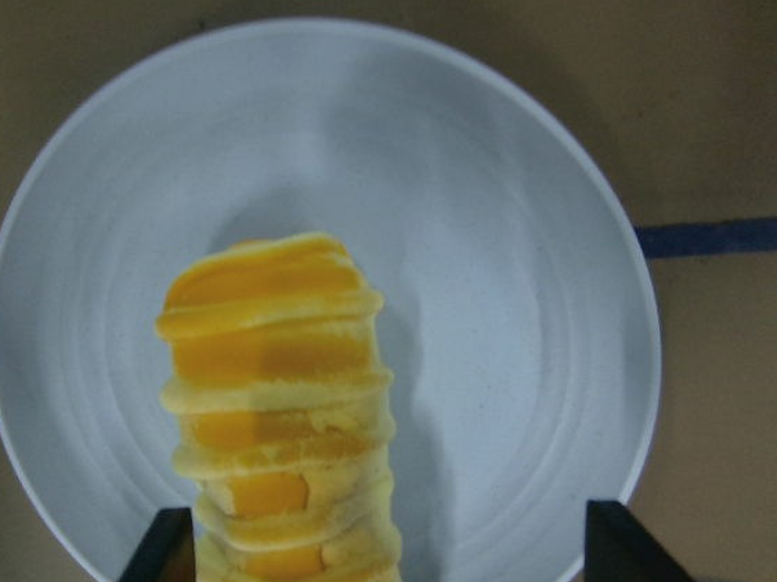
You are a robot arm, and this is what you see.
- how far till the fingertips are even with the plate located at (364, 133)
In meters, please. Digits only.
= 0.042
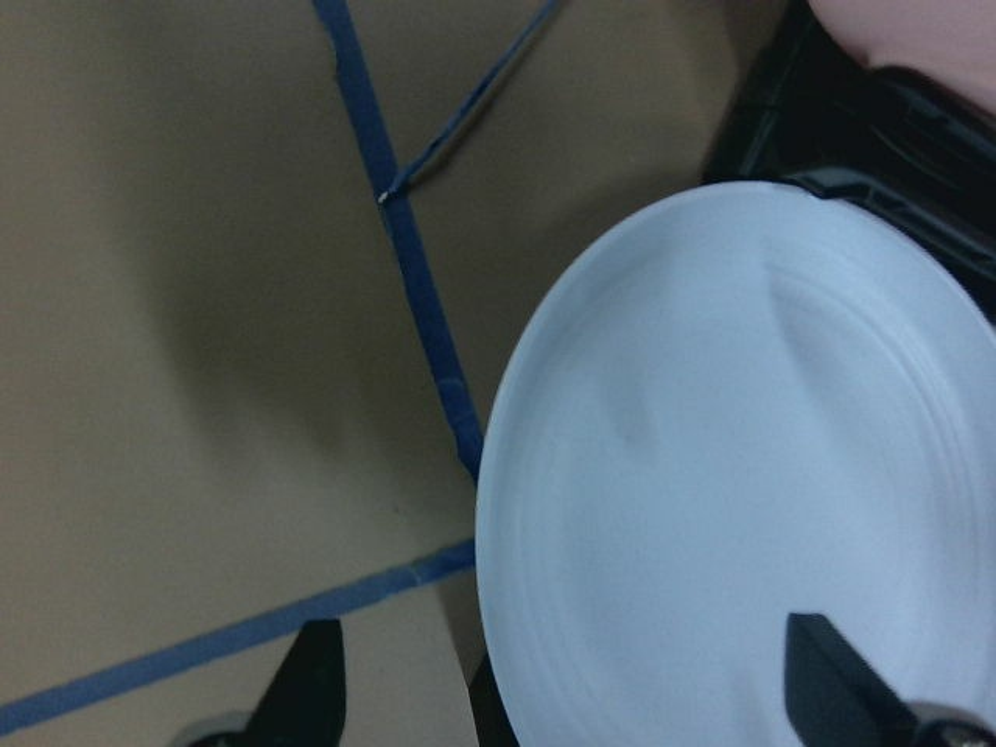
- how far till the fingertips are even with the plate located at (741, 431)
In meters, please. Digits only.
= 0.083
